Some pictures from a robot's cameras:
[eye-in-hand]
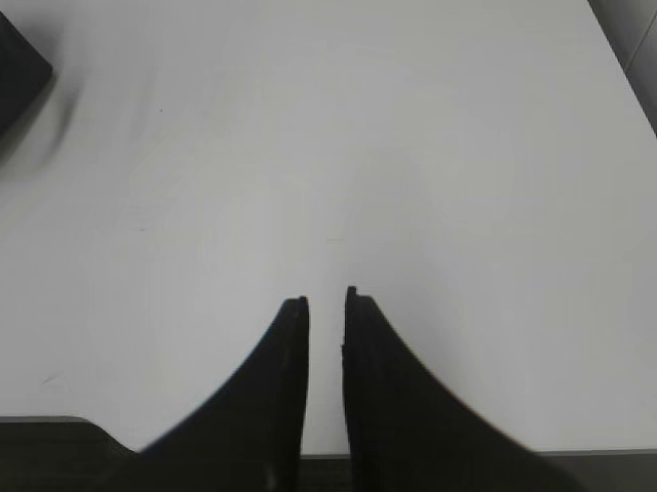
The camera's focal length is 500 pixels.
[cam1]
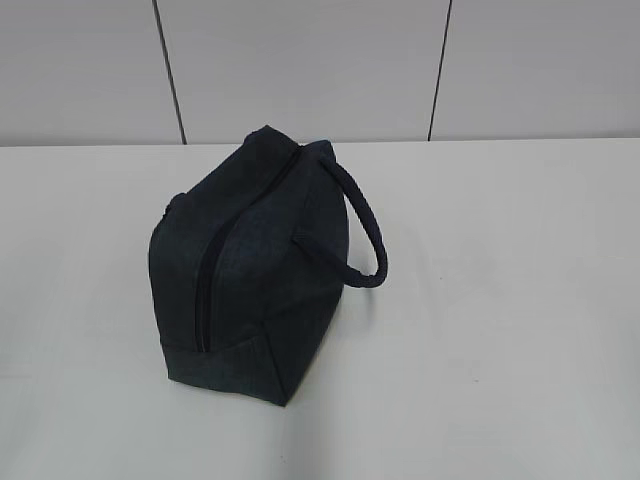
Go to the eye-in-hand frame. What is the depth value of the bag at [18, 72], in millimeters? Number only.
435

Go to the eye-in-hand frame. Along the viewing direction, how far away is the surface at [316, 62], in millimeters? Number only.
503

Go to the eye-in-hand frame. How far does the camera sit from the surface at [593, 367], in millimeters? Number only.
324

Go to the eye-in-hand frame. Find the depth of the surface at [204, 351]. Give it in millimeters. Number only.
340

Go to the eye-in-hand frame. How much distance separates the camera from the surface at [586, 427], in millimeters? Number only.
303

